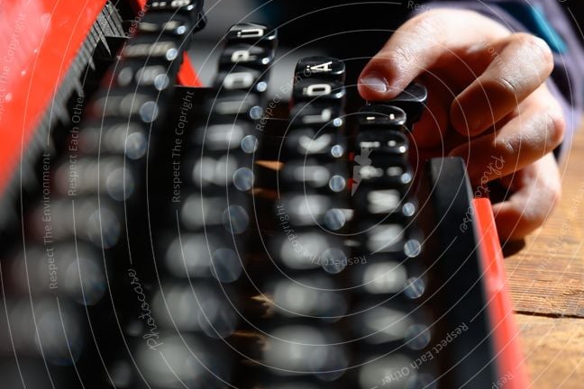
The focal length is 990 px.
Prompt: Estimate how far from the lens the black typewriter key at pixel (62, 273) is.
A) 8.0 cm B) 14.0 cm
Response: B

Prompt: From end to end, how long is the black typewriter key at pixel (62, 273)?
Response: 1.4 cm.

